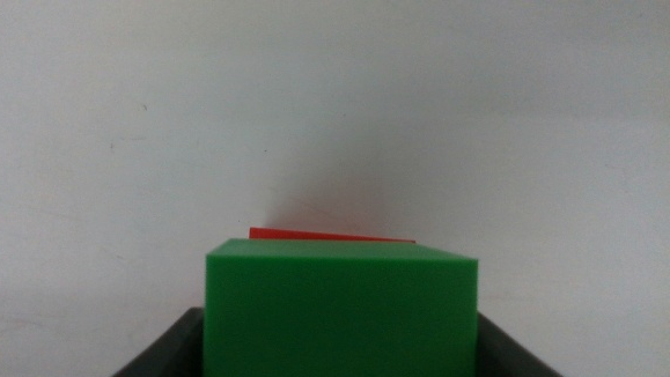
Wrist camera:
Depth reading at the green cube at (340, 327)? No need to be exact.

11 cm

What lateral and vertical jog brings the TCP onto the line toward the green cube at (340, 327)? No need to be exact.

right 0 cm, up 1 cm

